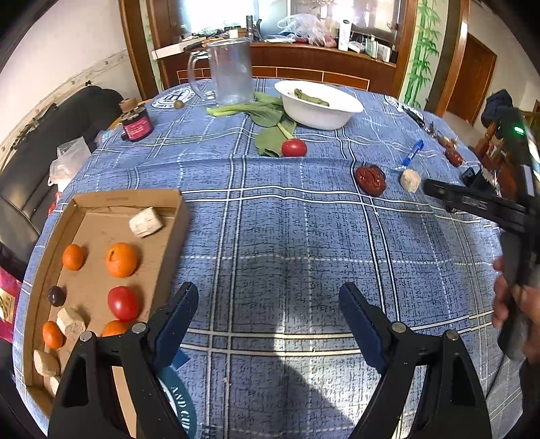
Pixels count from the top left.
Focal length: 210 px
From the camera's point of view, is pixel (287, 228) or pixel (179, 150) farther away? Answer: Farther: pixel (179, 150)
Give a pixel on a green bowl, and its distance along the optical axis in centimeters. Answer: No green bowl in view, so I can't say.
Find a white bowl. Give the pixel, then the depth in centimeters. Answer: (318, 108), 25.7 cm
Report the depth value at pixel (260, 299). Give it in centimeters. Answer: About 16.7 cm from the camera.
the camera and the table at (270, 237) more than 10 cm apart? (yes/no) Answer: yes
